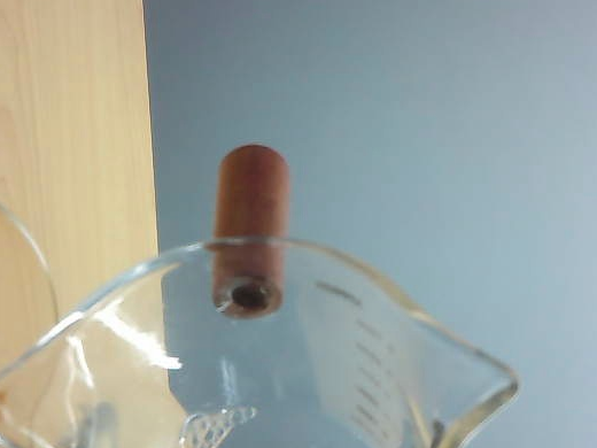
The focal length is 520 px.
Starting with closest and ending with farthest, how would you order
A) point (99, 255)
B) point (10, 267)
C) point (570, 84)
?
point (10, 267), point (99, 255), point (570, 84)

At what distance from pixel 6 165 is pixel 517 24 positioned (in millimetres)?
521

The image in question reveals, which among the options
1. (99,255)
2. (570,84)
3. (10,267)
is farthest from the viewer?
(570,84)

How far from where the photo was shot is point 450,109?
600 millimetres

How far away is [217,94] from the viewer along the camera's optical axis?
59.5 centimetres

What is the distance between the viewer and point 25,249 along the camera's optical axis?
0.381 meters

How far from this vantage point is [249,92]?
0.596 metres

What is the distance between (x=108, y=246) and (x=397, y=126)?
344mm

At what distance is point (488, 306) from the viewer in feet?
2.100

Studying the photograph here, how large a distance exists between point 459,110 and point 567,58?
0.129 metres

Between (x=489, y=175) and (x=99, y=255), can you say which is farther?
(x=489, y=175)

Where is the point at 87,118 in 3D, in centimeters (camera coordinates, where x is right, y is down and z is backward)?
(-18.0, -9.0, -45.6)

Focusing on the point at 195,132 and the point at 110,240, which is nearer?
the point at 110,240

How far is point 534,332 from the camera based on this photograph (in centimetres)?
64.3

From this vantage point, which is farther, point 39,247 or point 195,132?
point 195,132

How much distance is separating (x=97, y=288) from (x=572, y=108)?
536 millimetres

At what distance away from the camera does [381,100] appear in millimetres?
607

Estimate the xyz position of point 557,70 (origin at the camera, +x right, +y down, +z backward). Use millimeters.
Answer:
(290, -172, -581)

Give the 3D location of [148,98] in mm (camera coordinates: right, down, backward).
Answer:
(-156, -131, -552)

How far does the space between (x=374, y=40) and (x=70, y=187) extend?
364 millimetres

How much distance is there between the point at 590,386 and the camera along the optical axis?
2.140 feet

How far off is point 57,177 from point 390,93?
368 millimetres

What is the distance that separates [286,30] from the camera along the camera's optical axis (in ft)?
1.923
